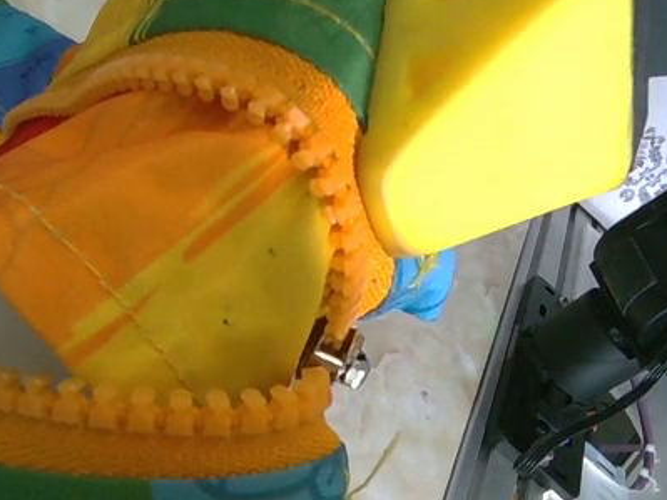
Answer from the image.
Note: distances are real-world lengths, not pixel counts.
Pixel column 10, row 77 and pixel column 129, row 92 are 28.4 cm apart.
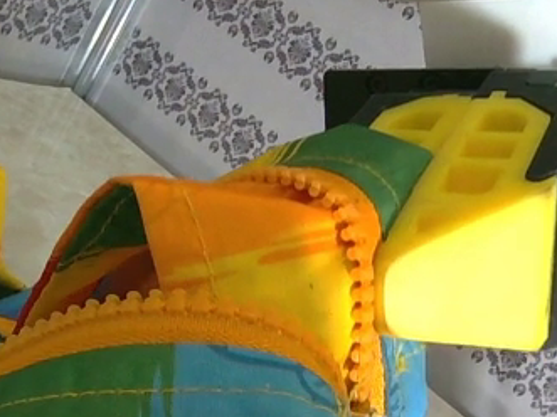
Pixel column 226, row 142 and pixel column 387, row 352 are 75.4 cm apart.
